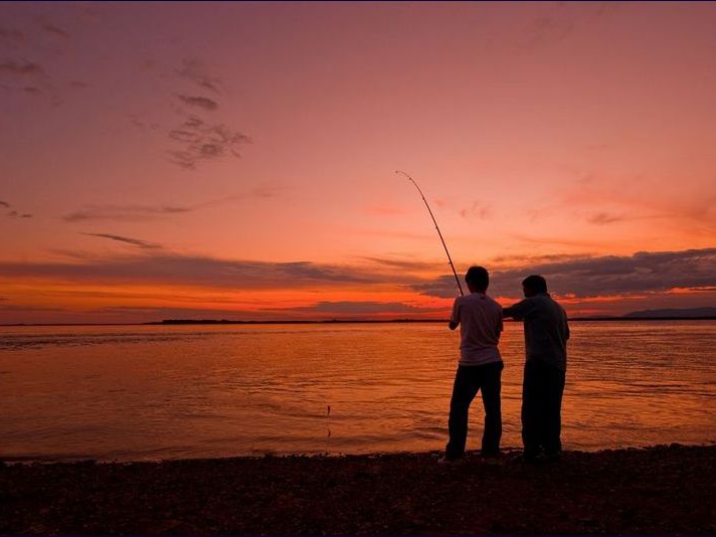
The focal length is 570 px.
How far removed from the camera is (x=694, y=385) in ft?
73.5

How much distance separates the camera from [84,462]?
36.0ft

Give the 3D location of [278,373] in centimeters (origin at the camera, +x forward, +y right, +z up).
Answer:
(2998, -423, -558)

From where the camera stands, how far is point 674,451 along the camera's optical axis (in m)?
10.3

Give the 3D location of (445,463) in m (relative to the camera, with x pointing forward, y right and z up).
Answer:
(8.22, 1.28, -2.83)

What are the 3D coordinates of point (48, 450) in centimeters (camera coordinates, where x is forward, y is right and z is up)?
(1283, -700, -412)

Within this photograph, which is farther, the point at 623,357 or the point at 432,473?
the point at 623,357

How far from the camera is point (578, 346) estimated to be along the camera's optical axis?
2256 inches

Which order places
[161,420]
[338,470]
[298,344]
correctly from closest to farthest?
[338,470]
[161,420]
[298,344]

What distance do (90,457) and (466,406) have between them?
8620mm

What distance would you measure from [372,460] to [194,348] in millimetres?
51132

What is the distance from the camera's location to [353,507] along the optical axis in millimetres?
6667

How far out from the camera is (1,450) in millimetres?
12897

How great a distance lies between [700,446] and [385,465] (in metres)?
6.15

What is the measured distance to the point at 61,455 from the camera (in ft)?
40.5

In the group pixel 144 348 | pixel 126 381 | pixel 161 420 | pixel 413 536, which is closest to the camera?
pixel 413 536

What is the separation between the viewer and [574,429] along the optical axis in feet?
44.7

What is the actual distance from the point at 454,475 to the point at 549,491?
133cm

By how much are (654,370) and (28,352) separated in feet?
161

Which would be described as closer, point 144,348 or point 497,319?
point 497,319

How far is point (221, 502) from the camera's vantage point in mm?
7100

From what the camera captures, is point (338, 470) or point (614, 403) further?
point (614, 403)

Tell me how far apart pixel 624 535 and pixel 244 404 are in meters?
14.9
